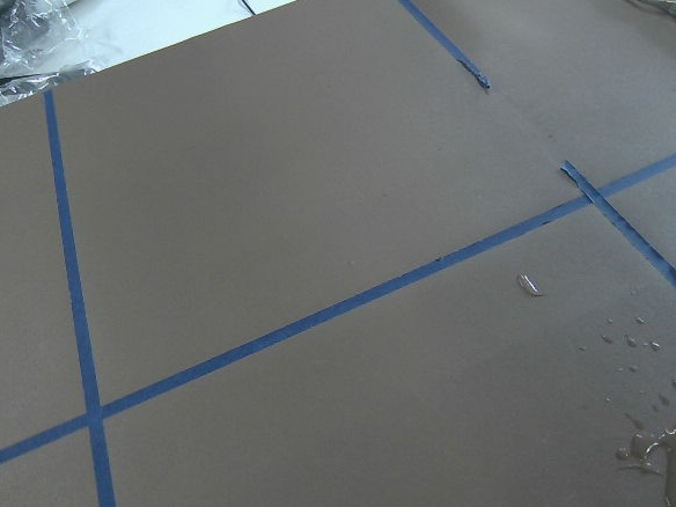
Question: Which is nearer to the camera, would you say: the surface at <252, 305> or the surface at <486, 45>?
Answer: surface at <252, 305>

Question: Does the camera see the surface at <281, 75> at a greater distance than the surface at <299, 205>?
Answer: yes

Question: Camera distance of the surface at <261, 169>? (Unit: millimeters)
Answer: 482

